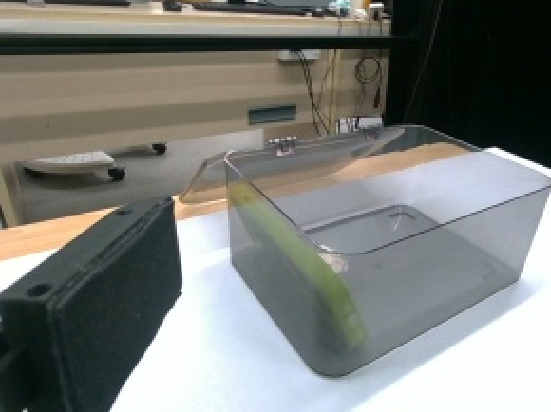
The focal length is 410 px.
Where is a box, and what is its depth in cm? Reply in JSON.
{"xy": [384, 217], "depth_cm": 45.9}
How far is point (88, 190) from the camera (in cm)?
176.8
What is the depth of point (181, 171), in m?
2.002
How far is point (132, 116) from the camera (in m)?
1.362
